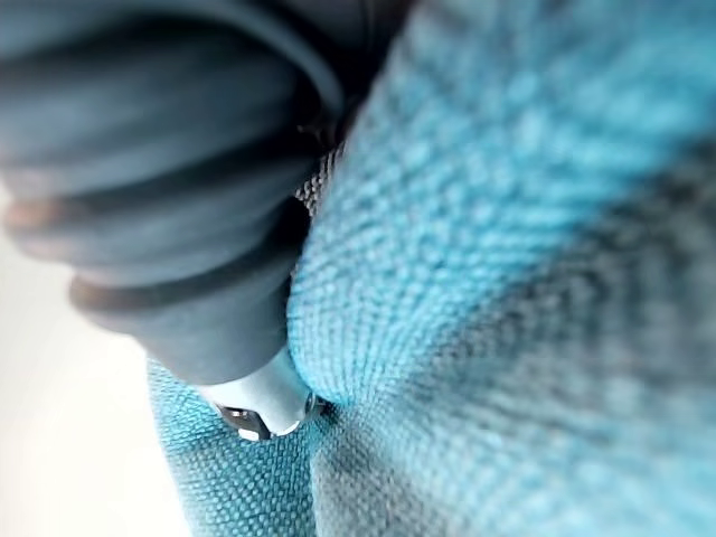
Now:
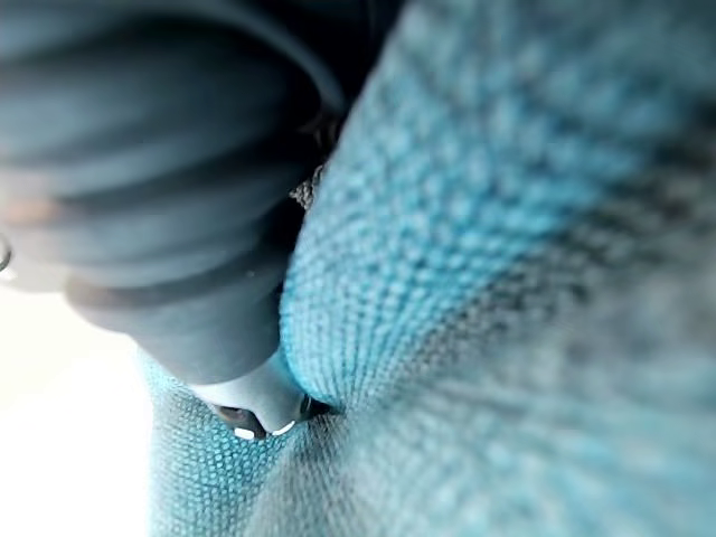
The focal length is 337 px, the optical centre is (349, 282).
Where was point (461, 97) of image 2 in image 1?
moved
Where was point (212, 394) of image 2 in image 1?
on the gripper
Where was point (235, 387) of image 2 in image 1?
moved
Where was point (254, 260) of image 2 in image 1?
on the gripper
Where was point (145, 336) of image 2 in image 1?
on the gripper
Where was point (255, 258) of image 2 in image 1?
on the gripper
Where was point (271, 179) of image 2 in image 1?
on the gripper
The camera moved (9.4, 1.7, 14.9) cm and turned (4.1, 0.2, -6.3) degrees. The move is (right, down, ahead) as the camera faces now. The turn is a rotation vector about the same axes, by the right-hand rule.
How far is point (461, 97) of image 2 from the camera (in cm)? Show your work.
Same point in image 1: it moved, so can't triangulate
Estimated depth ≈ 3.3 cm
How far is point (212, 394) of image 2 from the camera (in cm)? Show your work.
Same point in image 1: it moves with the camera, so can't triangulate
Estimated depth ≈ 8.5 cm
